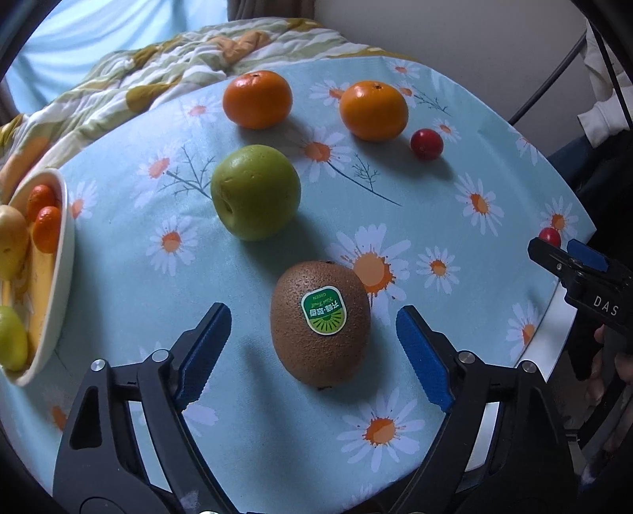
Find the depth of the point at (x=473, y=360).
approx. 6.4 centimetres
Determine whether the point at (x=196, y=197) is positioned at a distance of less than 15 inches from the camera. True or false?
true
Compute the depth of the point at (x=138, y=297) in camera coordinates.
approx. 12.4 centimetres
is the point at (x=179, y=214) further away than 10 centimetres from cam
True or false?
true
